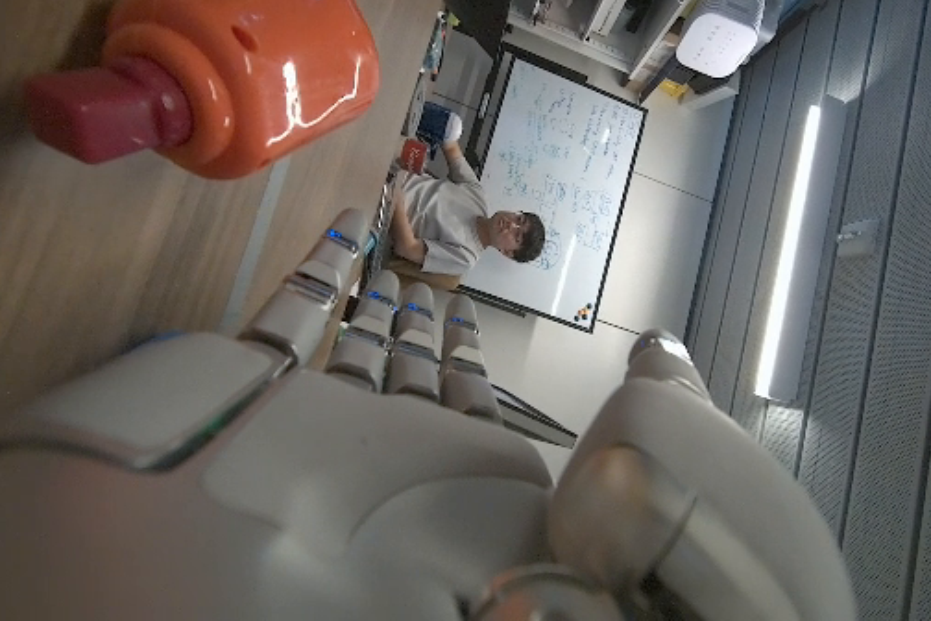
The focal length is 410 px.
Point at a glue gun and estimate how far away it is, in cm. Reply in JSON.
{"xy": [233, 67], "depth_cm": 11.8}
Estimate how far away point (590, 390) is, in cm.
227.6
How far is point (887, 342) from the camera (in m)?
1.353
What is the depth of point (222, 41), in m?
0.115
